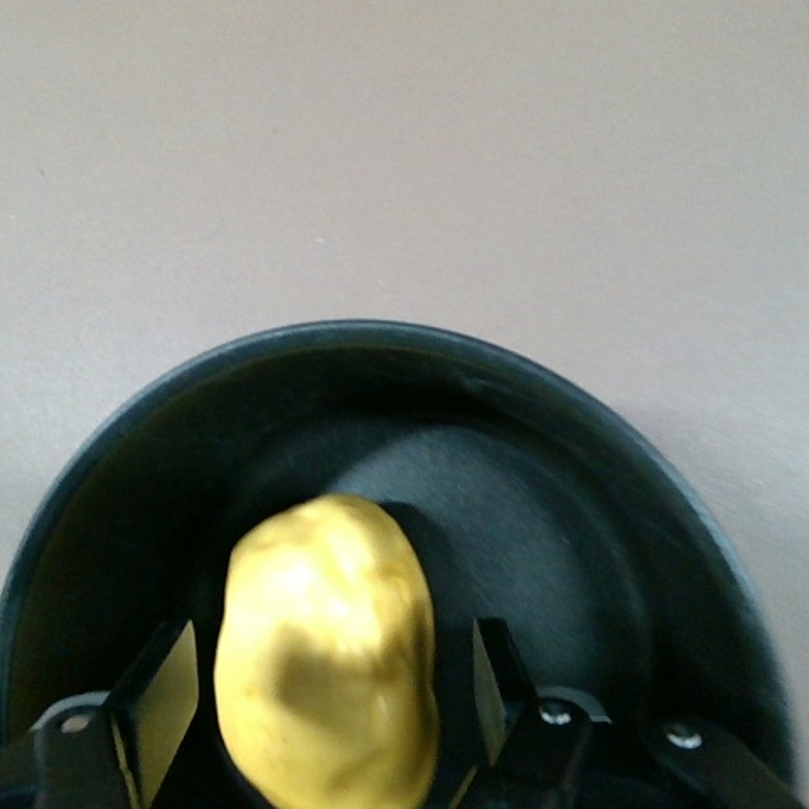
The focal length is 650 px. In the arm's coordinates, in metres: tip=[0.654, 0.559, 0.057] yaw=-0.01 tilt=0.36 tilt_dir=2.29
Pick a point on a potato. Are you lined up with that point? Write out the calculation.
Potato: at (326, 648)
Spot straight below the gripper: (339, 640)
Error right in the picture ~ -0.004 m
Error up in the picture ~ -0.002 m
Picture right, in the arm's axes = (cos(yaw), sin(yaw)) = (cos(-0.01), sin(-0.01)) = (1.000, -0.010)
Picture up, in the arm's axes = (-sin(yaw), cos(yaw)) = (0.010, 1.000)
Move = error right * picture right + error up * picture up = -0.004 * (1.000, -0.010) + (-0.002) * (0.010, 1.000) = (-0.004, -0.002) m
Target = tip + move = (0.654, 0.559) + (-0.004, -0.002) = (0.650, 0.557) m
Distance to move = sqrt((-0.004)**2 + (-0.002)**2) = 0.004 m
Lined up (within 0.02 m)? 0.004 < 0.02, so yes
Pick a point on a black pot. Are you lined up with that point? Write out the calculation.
Black pot: at (558, 489)
Spot straight below the gripper: (339, 640)
Error right in the picture ~ 0.058 m
Error up in the picture ~ 0.040 m
Picture right, in the arm's axes = (cos(yaw), sin(yaw)) = (cos(-0.01), sin(-0.01)) = (1.000, -0.010)
Picture up, in the arm's axes = (-sin(yaw), cos(yaw)) = (0.010, 1.000)
Move = error right * picture right + error up * picture up = 0.058 * (1.000, -0.010) + 0.040 * (0.010, 1.000) = (0.058, 0.039) m
Target = tip + move = (0.654, 0.559) + (0.058, 0.039) = (0.712, 0.598) m
Distance to move = sqrt(0.058**2 + 0.039**2) = 0.070 m
Lined up (within 0.02 m)? 0.070 >= 0.02, so no
